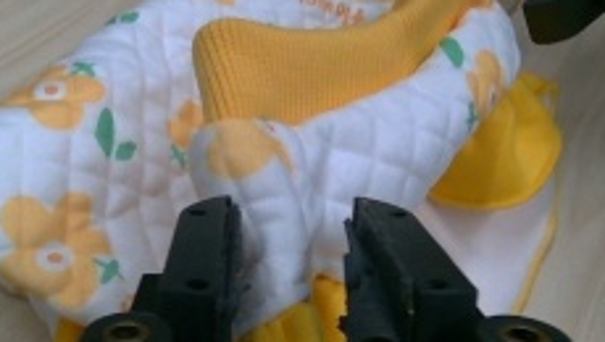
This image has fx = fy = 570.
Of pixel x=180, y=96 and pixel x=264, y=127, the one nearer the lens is pixel x=264, y=127.
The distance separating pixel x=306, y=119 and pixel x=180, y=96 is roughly 6 cm.
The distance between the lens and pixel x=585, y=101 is 28 cm.
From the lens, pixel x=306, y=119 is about 12 cm away.
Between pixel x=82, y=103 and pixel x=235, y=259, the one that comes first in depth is pixel x=235, y=259.
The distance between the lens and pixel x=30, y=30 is 22 cm.
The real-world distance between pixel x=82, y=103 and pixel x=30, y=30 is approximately 9 cm.
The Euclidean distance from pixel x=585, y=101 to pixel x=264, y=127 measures 22 cm.
